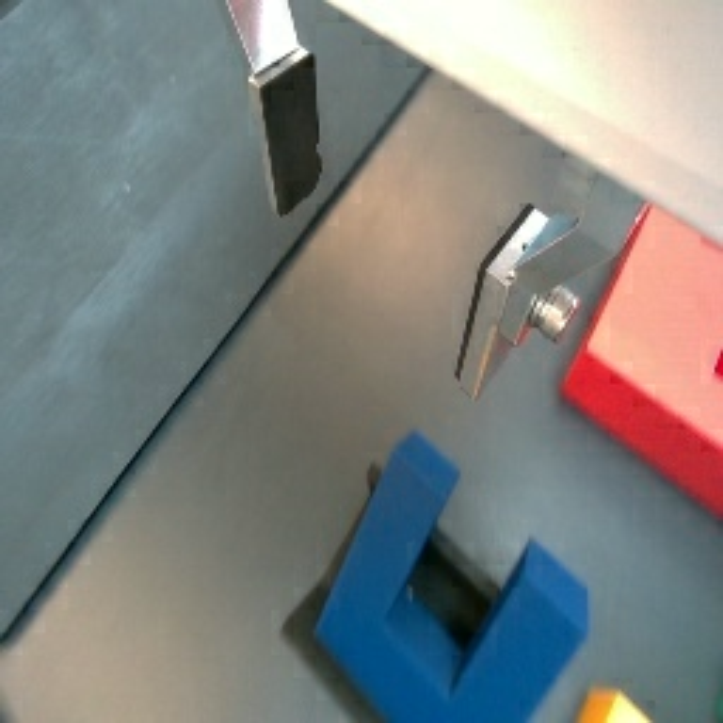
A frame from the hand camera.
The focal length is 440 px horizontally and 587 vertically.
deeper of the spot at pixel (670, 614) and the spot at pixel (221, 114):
the spot at pixel (221, 114)
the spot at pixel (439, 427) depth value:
31.0 cm
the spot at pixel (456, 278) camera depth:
34.8 cm
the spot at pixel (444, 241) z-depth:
36.1 cm
